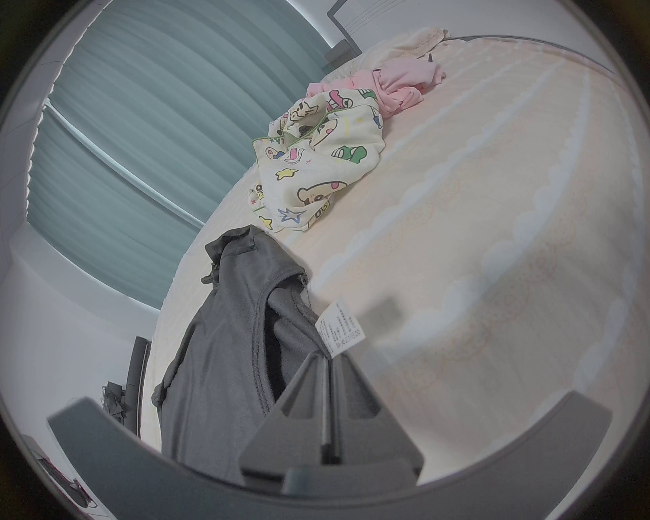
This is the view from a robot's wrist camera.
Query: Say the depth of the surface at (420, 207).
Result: about 4.6 in
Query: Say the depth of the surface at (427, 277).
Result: about 3.7 in
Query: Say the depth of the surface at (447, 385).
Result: about 2.4 in
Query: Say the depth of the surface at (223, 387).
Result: about 5.5 in
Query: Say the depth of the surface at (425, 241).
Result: about 4.1 in
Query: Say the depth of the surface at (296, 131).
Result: about 9.0 in
